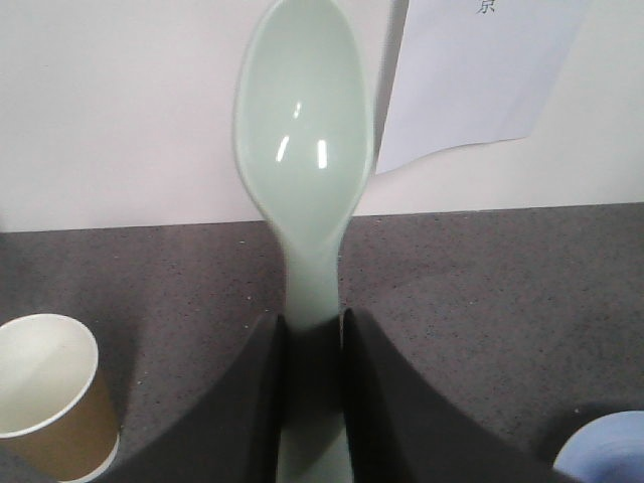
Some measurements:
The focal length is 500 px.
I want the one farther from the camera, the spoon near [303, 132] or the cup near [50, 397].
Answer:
the cup
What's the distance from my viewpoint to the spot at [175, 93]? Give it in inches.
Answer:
20.0 inches
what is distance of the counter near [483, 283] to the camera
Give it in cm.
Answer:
56.5 centimeters
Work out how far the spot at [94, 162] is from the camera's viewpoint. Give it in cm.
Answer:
55.9 centimeters
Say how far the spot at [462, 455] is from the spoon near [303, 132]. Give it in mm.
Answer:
87 millimeters
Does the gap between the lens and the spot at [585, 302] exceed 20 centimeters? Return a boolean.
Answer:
true
